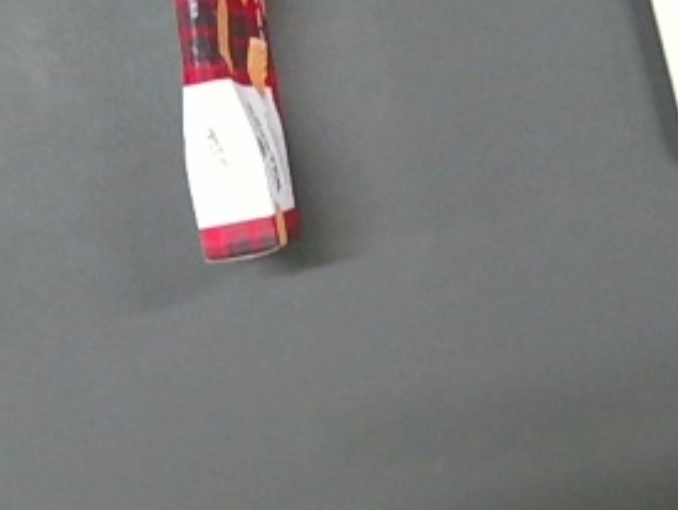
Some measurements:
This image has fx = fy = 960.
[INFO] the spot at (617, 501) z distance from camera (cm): 64
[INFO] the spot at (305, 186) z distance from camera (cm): 62
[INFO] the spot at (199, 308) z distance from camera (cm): 62
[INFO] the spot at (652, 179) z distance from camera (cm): 61
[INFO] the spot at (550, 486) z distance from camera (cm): 63
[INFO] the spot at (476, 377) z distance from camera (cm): 63
